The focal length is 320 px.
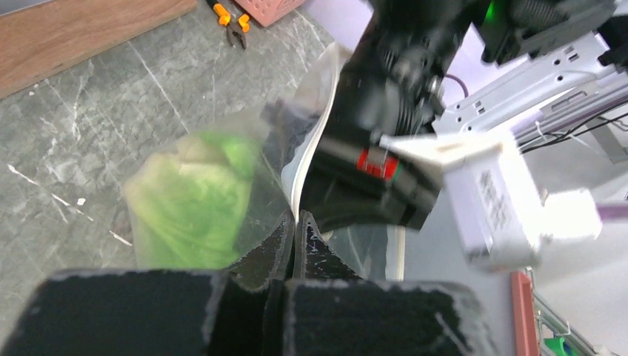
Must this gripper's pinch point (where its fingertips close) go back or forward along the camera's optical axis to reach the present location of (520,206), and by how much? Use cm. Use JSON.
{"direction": "back", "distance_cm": 4.0}

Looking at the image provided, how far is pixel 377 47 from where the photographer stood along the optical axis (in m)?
0.173

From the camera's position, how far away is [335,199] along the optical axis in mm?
170

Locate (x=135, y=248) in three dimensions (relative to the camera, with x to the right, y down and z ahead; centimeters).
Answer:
(-17.0, 6.5, 30.3)

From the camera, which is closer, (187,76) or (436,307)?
(436,307)

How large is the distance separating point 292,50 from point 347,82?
1.543 feet

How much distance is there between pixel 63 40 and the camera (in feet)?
1.116

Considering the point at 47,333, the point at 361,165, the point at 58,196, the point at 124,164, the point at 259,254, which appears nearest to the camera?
the point at 47,333

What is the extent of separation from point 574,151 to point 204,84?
1.001 m

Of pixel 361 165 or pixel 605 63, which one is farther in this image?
pixel 605 63

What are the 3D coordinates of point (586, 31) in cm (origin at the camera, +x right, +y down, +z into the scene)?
(15.4, -8.4, 17.8)

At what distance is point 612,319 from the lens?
1.194 m

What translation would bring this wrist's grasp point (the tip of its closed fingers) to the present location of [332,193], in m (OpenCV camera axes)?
(0.017, -0.010, 0.022)

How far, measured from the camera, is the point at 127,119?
1.176 ft

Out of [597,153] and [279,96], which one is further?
[597,153]

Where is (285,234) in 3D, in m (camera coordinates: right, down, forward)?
(-0.009, 0.018, 0.108)

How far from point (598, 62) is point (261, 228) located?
1.333 ft

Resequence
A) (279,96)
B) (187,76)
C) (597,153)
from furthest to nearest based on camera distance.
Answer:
(597,153) → (279,96) → (187,76)

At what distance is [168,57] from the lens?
0.426 metres

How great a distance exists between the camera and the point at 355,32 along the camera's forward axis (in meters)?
0.705

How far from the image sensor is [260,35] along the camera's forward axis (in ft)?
1.840

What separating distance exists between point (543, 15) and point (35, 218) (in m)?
0.396

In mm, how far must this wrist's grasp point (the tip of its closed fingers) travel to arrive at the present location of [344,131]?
49

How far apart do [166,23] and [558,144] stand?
101.2cm

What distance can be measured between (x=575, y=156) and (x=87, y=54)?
114.9 centimetres

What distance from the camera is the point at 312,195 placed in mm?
177

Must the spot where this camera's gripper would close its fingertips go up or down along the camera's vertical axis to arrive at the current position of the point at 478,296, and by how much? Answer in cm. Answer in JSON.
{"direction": "down", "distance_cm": 21.1}
